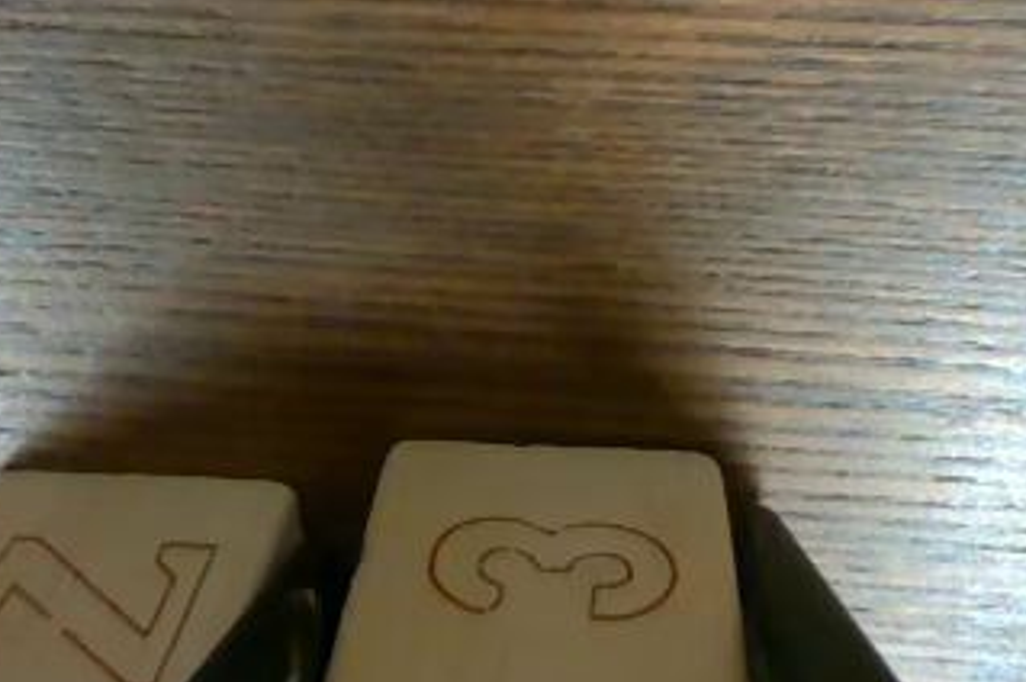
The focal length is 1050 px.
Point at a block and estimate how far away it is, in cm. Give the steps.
Pixel: (538, 670)
Edge pixels: (345, 617), (738, 617)
Size in the image = 738 - 345 = 393 px
Real size ≈ 2.9 cm
Distance = focal length × real size / size in the image = 1050 × 2.9 / 393 = 7.7 cm
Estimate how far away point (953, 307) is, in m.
0.085
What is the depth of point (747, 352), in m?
0.088
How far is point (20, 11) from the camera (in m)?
0.079
